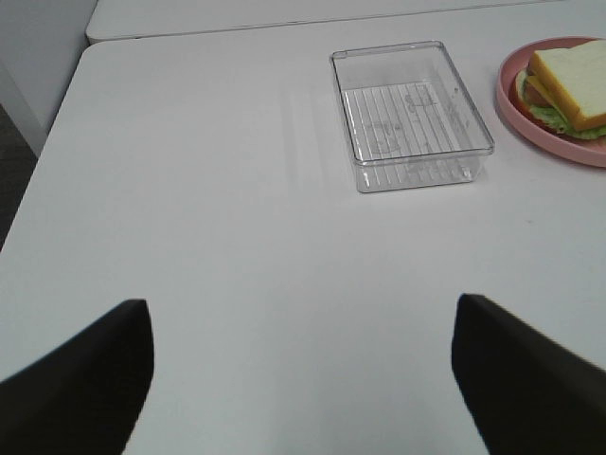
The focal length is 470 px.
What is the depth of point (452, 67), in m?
0.52
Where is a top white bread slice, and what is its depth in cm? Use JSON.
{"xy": [573, 73], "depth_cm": 50.0}
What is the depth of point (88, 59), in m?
0.66
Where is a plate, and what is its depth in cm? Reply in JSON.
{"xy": [588, 152], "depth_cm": 46.5}
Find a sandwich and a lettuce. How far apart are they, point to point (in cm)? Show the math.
Sandwich: pixel (559, 92), depth ≈ 49.3 cm
Lettuce: pixel (547, 116), depth ≈ 50.6 cm
Gap across the image ≈ 2.3 cm
Depth gap = 50.6 - 49.3 = 1.3 cm
Total distance = √(gap across the image² + depth gap²) = √(2.3² + 1.3²) = 2.6 cm
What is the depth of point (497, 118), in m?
0.54
